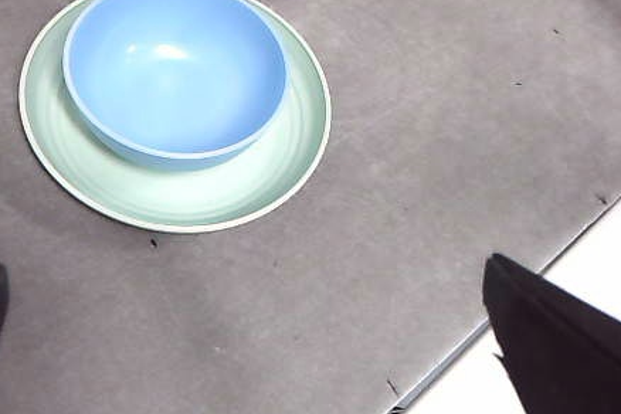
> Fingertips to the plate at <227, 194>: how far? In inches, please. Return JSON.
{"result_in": 10.9}
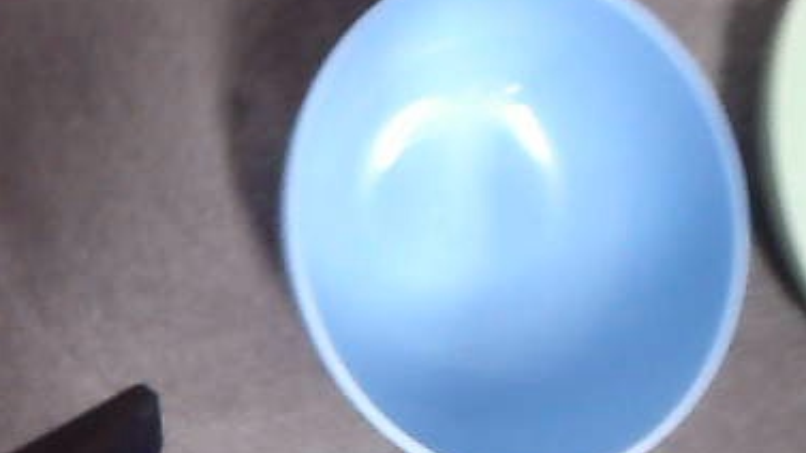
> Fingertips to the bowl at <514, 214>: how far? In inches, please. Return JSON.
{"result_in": 7.1}
